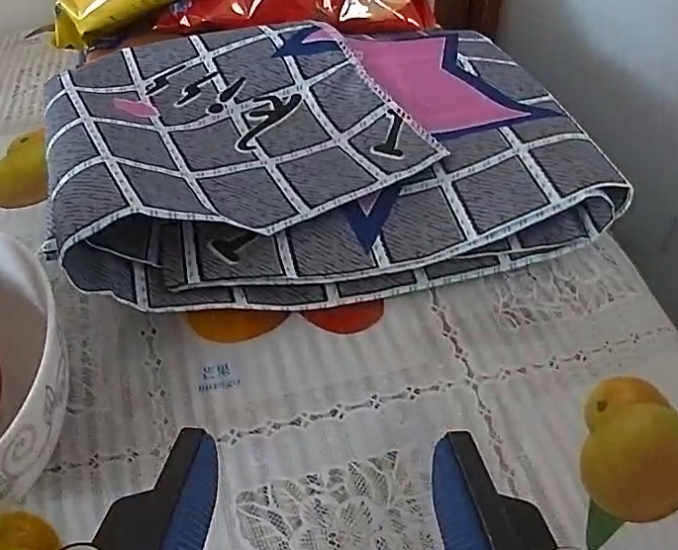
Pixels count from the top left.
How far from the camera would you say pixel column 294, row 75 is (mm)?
Close to 311 millimetres.
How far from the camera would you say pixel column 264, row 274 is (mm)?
Close to 242 millimetres.
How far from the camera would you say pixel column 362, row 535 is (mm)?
Close to 193 millimetres.
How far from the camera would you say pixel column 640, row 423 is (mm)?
Close to 222 millimetres.
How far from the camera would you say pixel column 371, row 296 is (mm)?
Close to 254 millimetres.
